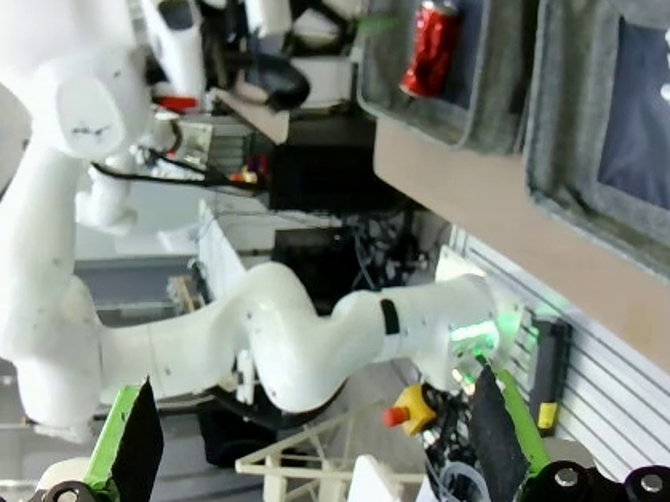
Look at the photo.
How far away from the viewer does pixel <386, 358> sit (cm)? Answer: 90.8cm
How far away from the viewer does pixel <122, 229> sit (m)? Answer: 1.713m
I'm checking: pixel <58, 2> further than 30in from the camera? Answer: No
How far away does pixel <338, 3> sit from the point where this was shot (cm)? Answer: 306.6cm
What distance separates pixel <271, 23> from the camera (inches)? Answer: 13.9in
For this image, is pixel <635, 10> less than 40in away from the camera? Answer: Yes
